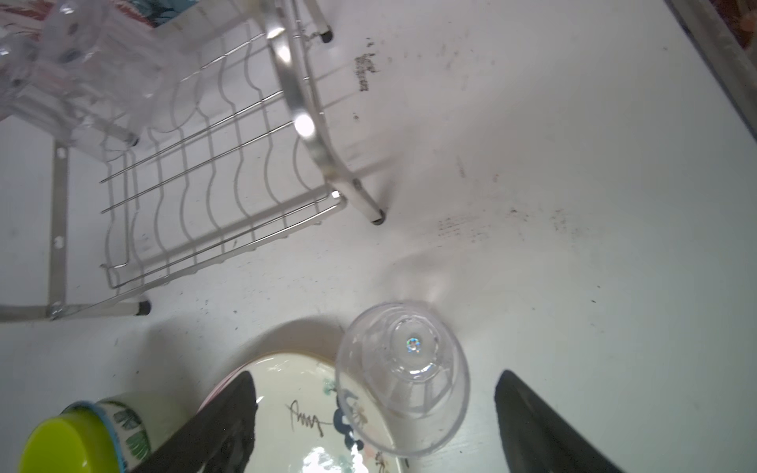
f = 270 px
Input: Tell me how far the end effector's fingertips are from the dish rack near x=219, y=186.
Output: 32.4 centimetres.
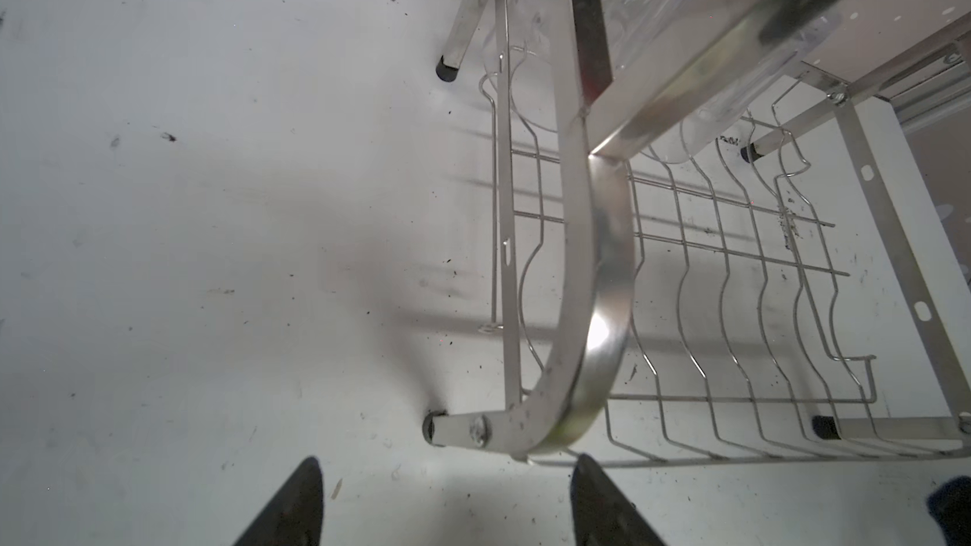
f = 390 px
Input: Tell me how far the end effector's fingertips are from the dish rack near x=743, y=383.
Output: 29.8 centimetres.
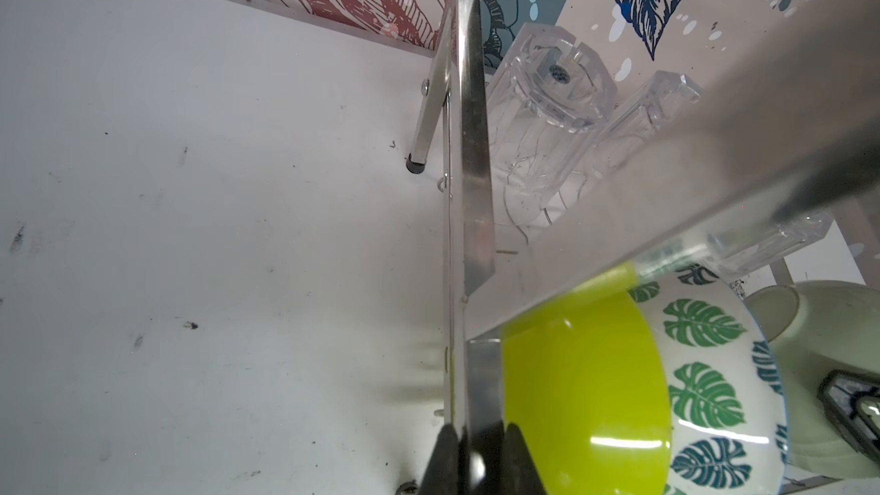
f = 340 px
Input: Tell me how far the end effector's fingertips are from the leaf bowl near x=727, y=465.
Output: 9.5 centimetres.
